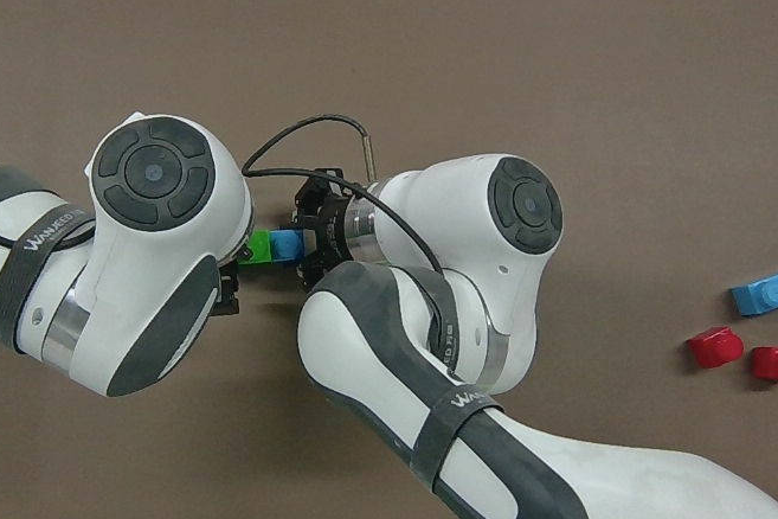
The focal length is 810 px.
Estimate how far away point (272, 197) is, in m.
0.87
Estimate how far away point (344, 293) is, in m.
0.53
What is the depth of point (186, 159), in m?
0.46
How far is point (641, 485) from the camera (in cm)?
41.8
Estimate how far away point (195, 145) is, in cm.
46.9
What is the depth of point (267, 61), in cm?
88.4
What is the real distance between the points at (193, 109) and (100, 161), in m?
0.43
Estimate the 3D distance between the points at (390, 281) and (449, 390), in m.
0.10
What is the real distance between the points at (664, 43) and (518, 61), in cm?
16.2
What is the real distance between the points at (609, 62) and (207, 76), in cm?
43.7
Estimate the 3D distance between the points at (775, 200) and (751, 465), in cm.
27.7
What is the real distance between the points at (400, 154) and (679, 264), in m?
0.31
